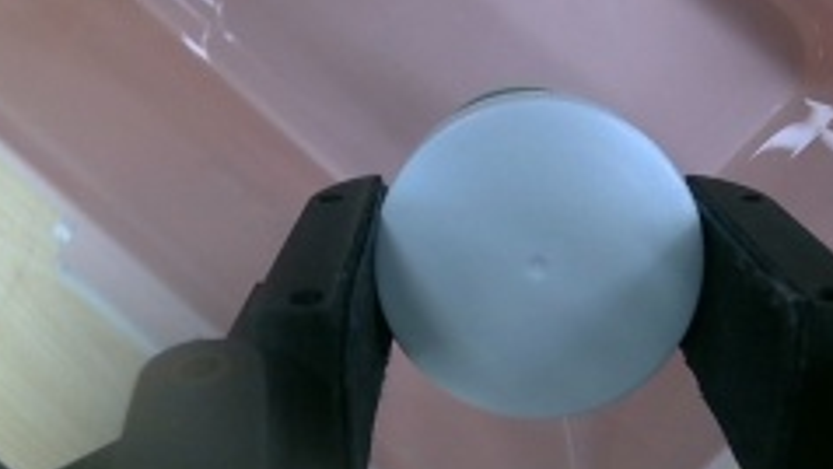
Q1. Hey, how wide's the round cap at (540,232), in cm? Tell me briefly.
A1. The real-world width of the round cap at (540,232) is close to 3.8 centimetres.

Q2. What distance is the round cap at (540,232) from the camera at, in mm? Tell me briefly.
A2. The round cap at (540,232) lies at roughly 90 millimetres from the camera.

